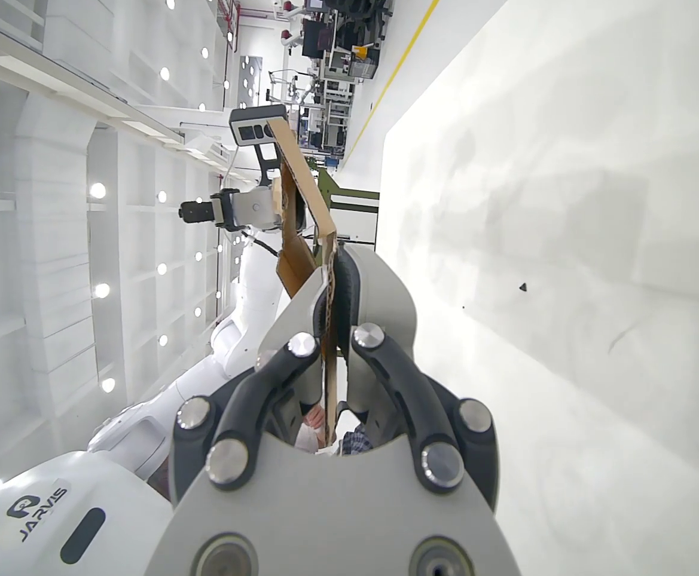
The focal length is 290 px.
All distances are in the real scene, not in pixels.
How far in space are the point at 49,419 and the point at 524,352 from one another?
5364 mm

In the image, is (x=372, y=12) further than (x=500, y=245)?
Yes

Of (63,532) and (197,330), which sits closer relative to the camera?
(63,532)

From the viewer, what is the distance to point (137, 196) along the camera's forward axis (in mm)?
4543

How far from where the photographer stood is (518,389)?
24.9cm

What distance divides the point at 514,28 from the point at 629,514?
0.39 m

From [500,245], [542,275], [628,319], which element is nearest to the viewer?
[628,319]

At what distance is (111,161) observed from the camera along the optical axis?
3.96m

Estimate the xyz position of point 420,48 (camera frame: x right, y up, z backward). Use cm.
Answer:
(50.3, 170.9, -184.3)

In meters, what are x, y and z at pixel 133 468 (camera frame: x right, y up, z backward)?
(-0.388, -0.324, -0.500)

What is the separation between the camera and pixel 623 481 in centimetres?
15.5

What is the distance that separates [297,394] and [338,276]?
0.172 ft

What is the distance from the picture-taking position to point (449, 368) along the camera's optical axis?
0.38 metres

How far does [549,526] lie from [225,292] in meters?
7.76

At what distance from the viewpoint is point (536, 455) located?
0.23 meters

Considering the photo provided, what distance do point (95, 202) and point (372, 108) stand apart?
13.615 ft

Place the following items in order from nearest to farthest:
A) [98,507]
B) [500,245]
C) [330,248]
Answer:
[330,248] < [500,245] < [98,507]

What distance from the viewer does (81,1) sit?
9.047 ft

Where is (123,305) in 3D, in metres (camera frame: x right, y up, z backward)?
(-3.696, -0.299, -4.523)

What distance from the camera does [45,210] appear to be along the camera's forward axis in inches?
127.14

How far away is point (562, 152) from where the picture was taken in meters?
0.20

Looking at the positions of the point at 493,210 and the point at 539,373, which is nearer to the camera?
the point at 539,373

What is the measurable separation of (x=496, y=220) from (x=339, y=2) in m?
3.45
